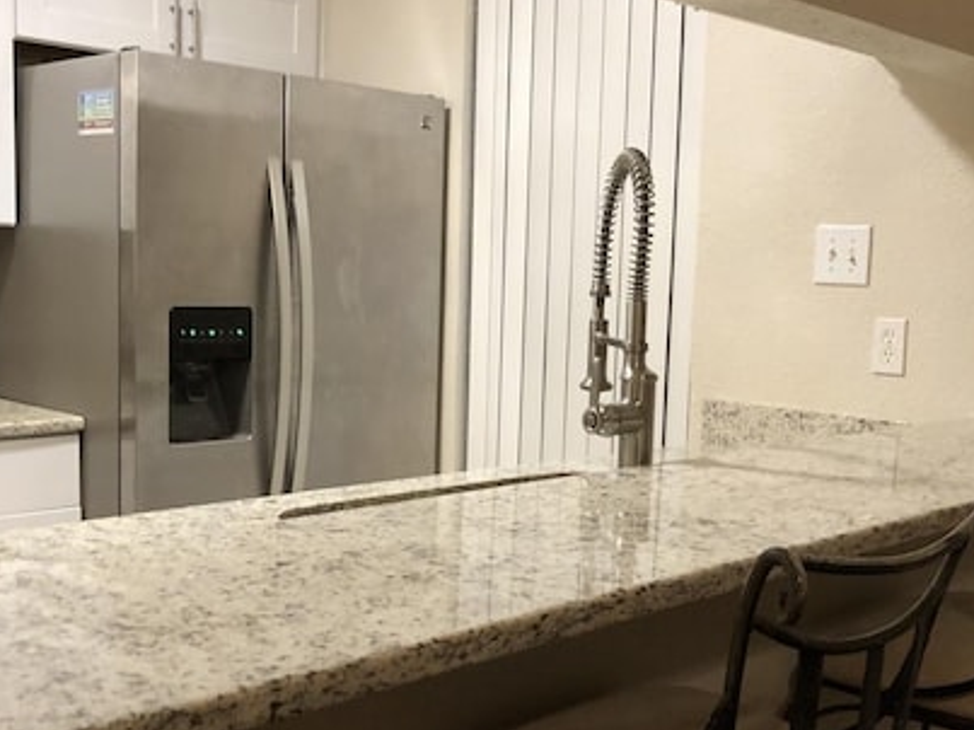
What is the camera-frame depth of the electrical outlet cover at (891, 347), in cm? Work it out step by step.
Opposite edges: (891, 317), (887, 377)
Actual size across the line of sight ≈ 11.8 cm
Size in pixels = √((891 - 887)² + (377 - 317)²) = 60 px
Focal length ≈ 1310 px
Depth = focal length × actual size / size in pixels = 1310 × 11.8 / 60 = 257.6 cm
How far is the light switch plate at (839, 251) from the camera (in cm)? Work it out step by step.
Opposite edges: (842, 224), (842, 287)
Actual size across the line of sight ≈ 12.6 cm
Size in pixels = 287 - 224 = 63 px
Depth = focal length × actual size / size in pixels = 1310 × 12.6 / 63 = 262.0 cm
